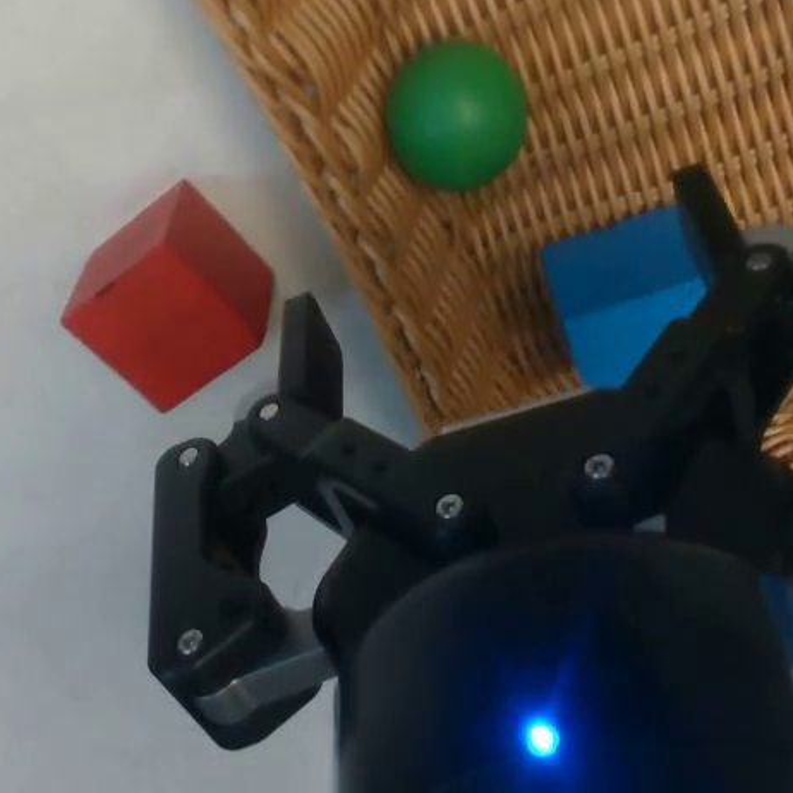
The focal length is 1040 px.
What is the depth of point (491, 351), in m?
0.386
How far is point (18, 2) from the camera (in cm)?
33.7
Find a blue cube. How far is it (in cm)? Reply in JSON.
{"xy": [623, 294], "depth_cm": 32.7}
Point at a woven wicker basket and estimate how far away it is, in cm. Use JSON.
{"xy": [342, 210], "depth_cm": 31.4}
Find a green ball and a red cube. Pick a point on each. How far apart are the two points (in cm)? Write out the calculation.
Green ball: at (457, 114), depth ≈ 31.3 cm
Red cube: at (169, 297), depth ≈ 33.9 cm
Offset in the image plane ≈ 10.5 cm
Depth offset = 33.9 - 31.3 = 2.6 cm
Distance = sqrt(offset in the image plane^2 + depth offset^2) = sqrt(10.5^2 + 2.6^2) = 10.8 cm
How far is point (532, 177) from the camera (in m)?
0.356
